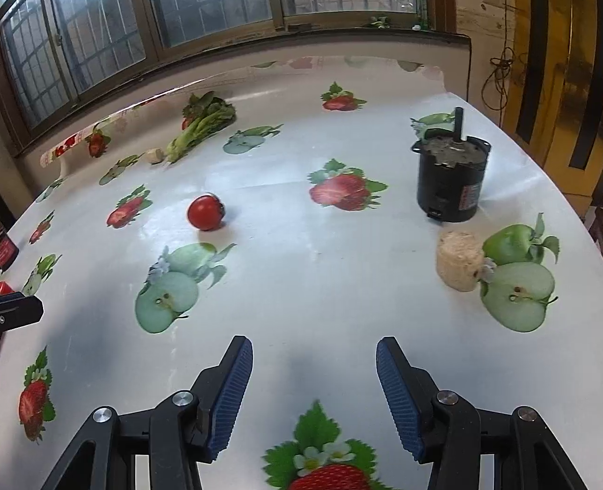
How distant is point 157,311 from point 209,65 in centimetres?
122.5

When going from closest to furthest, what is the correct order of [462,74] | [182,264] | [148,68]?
[182,264]
[462,74]
[148,68]

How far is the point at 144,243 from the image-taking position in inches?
10.32

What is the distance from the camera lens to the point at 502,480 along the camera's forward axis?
0.139ft

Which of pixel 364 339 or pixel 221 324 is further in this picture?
pixel 221 324

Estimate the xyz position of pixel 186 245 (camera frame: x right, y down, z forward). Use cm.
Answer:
(-10.5, -0.1, 24.9)

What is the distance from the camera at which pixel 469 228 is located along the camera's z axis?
212mm

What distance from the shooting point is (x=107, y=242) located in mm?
278

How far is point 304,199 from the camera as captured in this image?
0.880 feet

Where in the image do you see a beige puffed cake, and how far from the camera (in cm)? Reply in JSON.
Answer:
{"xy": [460, 267], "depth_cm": 16.3}

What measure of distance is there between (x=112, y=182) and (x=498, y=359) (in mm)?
550

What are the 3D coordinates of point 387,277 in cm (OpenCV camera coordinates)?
(5.9, 2.2, 19.2)

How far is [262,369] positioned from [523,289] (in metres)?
0.18

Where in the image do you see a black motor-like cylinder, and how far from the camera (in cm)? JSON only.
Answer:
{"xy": [449, 181], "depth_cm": 19.5}

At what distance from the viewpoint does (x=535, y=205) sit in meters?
0.18

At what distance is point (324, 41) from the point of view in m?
0.95

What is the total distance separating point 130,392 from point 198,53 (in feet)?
4.31

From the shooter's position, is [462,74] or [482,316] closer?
[482,316]

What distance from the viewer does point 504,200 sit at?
0.685ft
